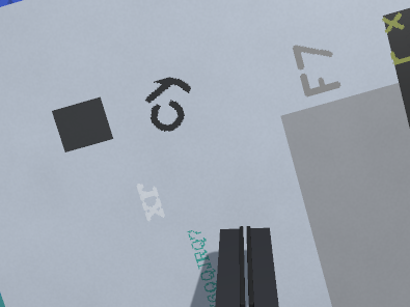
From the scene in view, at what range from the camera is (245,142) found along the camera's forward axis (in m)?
0.117

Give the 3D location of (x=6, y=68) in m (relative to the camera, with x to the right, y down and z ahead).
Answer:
(-0.054, -0.023, 0.124)

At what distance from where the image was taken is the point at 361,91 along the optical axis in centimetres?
11.2

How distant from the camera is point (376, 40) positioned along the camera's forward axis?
0.363ft

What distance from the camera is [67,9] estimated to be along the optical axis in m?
0.121

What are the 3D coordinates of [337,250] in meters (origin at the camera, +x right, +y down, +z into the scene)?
(0.037, 0.027, 0.115)

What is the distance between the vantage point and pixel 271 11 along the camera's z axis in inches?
4.48

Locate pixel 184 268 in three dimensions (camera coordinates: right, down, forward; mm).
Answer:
(-6, 33, 121)

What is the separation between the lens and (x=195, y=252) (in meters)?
0.120

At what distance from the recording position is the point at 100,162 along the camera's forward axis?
0.401 ft

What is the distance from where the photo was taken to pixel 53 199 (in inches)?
4.91

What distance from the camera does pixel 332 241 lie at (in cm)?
11.5
